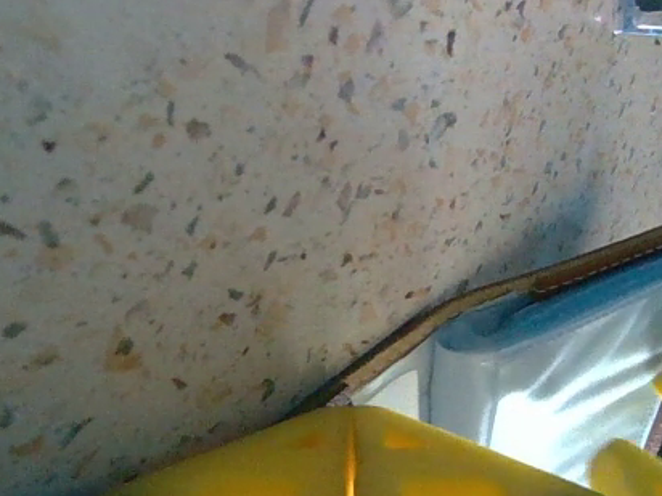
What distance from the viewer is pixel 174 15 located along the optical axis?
0.054m

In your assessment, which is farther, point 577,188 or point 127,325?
point 577,188

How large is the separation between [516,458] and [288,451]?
0.224 ft

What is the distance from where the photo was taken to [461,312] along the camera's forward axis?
0.361ft

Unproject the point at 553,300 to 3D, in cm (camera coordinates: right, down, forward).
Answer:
(4.0, 0.9, 11.2)

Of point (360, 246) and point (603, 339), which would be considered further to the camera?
point (603, 339)

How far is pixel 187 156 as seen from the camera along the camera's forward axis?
0.200ft

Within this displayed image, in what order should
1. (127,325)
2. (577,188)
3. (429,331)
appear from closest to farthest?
(127,325) → (429,331) → (577,188)

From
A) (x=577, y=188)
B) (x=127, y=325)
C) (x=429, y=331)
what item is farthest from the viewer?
(x=577, y=188)

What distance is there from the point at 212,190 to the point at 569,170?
0.302ft

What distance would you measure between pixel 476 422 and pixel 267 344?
49 mm

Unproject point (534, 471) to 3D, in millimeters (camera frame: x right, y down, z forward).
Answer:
(23, 25, 71)

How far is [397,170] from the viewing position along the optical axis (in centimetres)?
8.7

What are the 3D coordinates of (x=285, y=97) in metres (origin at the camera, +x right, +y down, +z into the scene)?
(-0.005, -0.016, 0.067)

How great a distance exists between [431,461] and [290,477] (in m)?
0.016

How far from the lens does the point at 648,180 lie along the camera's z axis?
0.175m

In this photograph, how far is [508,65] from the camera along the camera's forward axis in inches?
3.80

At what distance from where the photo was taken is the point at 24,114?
1.90 inches

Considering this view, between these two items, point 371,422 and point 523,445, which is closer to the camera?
point 371,422

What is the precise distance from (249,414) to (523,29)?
0.231 ft

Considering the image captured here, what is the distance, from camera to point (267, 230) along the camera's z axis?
2.87 inches

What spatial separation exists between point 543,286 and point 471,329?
0.017 metres

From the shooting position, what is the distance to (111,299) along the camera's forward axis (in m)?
0.061
